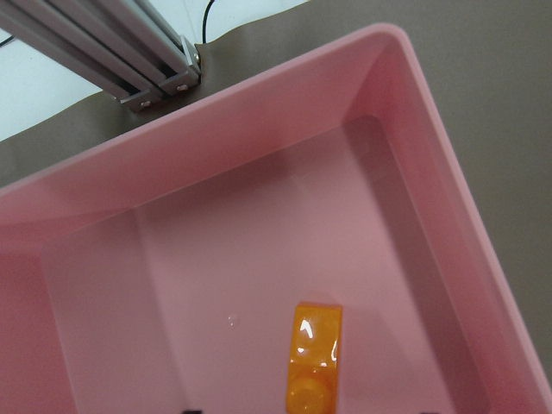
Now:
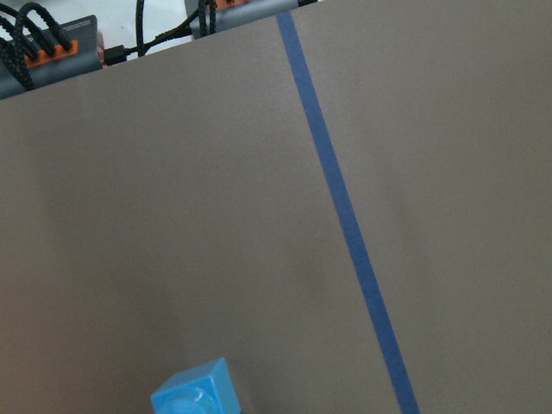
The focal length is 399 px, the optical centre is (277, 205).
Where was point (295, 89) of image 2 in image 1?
out of view
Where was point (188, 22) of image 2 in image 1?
out of view
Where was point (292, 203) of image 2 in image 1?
out of view
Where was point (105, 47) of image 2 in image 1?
out of view
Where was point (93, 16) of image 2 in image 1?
out of view
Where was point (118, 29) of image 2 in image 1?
out of view
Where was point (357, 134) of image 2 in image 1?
out of view
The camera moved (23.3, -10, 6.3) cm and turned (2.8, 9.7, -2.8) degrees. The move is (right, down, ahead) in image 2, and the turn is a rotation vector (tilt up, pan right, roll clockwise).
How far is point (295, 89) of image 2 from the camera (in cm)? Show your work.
Match in image 1: out of view, so can't triangulate
Estimated depth ≈ 25.3 cm
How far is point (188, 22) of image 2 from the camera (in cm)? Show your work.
Match in image 1: out of view, so can't triangulate
Estimated depth ≈ 33.6 cm
